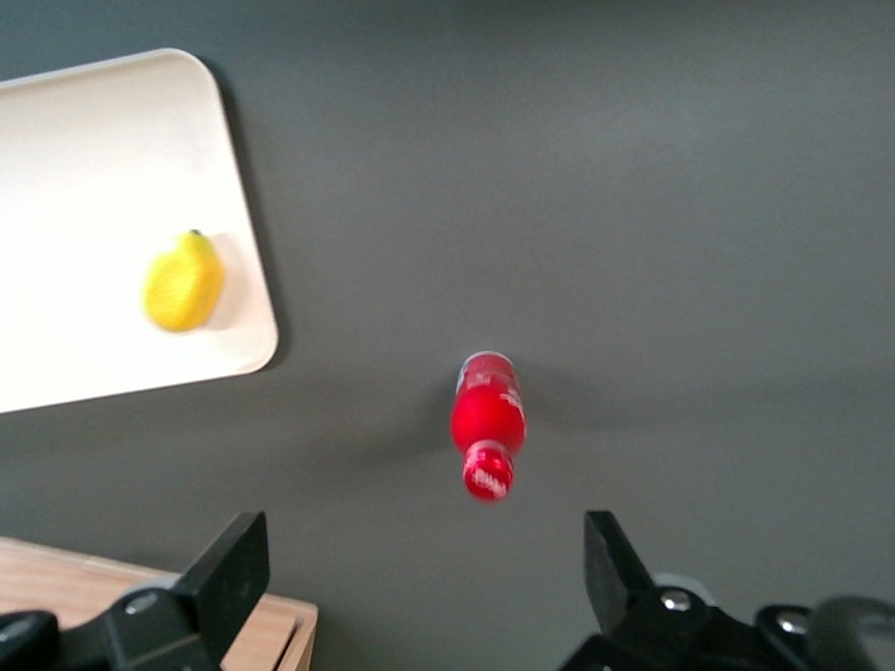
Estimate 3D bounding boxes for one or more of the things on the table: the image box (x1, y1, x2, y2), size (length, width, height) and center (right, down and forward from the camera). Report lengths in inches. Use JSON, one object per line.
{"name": "red bottle", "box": [450, 351, 526, 502], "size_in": [1.6, 1.5, 7.8], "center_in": [1.0, 1.9, 14.5]}

